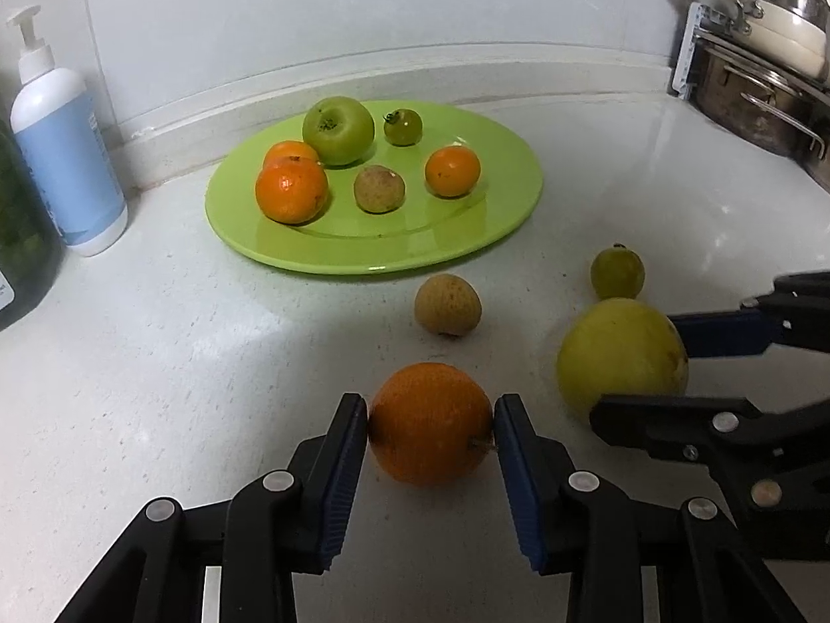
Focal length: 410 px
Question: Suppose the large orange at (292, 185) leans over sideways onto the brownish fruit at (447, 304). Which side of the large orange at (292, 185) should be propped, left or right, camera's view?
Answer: Right

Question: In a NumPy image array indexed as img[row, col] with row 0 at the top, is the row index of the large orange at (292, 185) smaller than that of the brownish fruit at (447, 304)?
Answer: Yes

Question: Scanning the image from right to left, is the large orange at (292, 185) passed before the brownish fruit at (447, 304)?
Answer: No

